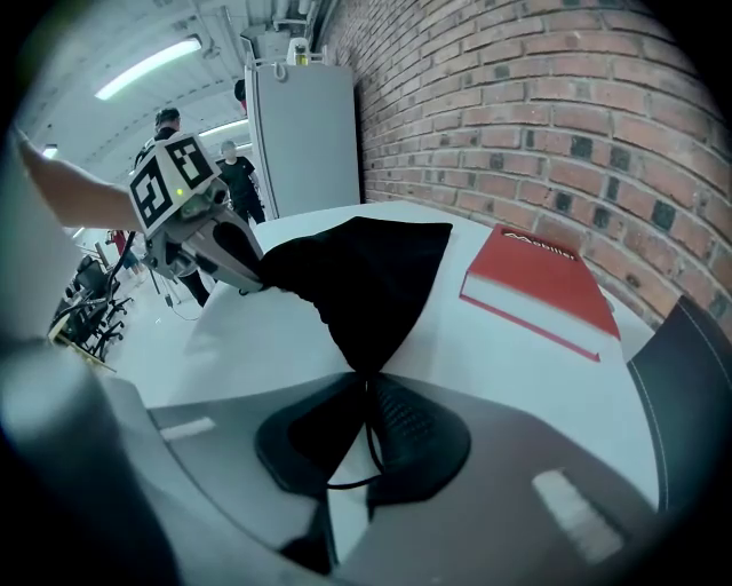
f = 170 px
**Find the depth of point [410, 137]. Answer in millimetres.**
Close to 523 mm.

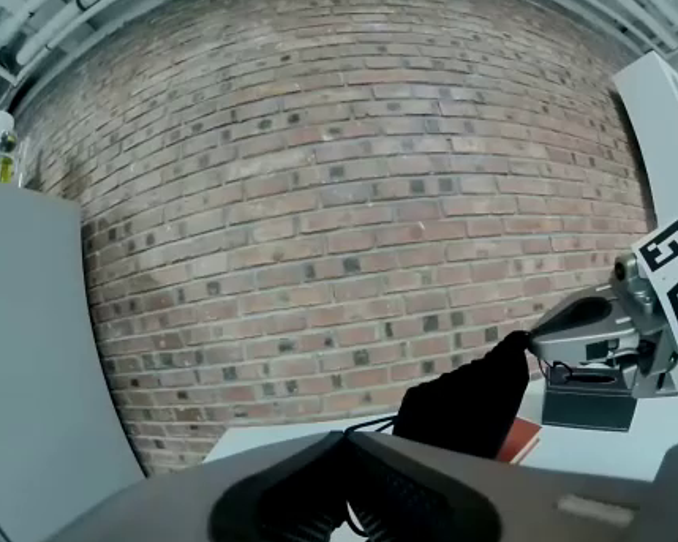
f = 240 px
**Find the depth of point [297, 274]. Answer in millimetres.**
Close to 582 mm.

